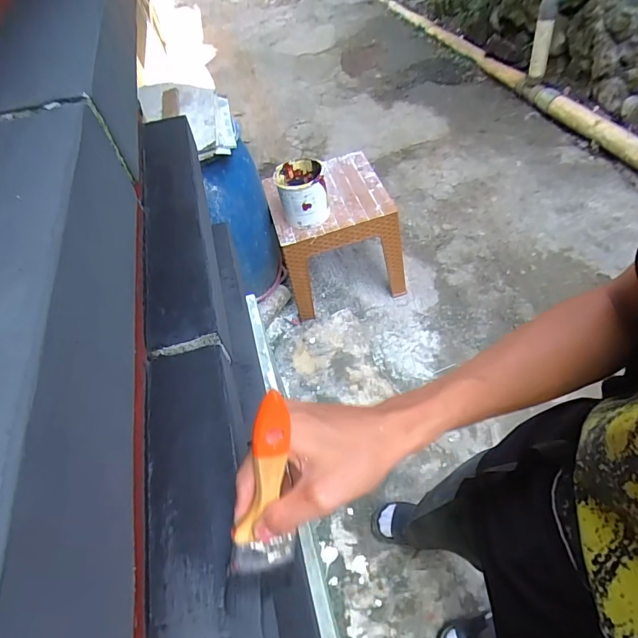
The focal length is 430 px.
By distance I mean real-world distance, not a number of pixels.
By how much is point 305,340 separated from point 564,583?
145.8 centimetres

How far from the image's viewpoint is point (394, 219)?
1.677 m

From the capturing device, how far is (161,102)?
1.497 metres

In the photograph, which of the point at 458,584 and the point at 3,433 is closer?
the point at 3,433

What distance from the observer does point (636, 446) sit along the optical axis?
272 millimetres

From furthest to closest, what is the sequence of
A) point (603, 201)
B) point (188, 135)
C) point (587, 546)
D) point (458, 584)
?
1. point (603, 201)
2. point (458, 584)
3. point (188, 135)
4. point (587, 546)

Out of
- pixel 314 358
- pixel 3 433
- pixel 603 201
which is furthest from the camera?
pixel 603 201

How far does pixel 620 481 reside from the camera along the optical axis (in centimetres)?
29.0

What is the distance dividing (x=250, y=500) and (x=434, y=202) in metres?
2.358

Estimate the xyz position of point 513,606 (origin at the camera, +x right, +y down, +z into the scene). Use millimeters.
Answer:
(195, 288, 433)

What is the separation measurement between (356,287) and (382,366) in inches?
18.33

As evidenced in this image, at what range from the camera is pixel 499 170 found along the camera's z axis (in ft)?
8.383

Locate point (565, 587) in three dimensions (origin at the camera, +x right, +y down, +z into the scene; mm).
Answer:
(214, 233, 376)

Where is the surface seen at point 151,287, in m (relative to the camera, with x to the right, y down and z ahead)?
(-0.220, -0.041, 0.569)

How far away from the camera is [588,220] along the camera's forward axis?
2125 mm

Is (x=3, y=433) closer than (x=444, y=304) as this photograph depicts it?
Yes

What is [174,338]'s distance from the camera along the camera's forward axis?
52.0 centimetres

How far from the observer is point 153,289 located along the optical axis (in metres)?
0.569

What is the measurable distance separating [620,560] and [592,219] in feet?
7.339

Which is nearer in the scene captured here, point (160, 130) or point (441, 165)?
point (160, 130)

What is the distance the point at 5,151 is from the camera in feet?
0.863

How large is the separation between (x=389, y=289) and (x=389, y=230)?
37.9cm

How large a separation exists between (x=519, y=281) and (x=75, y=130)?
1.983m
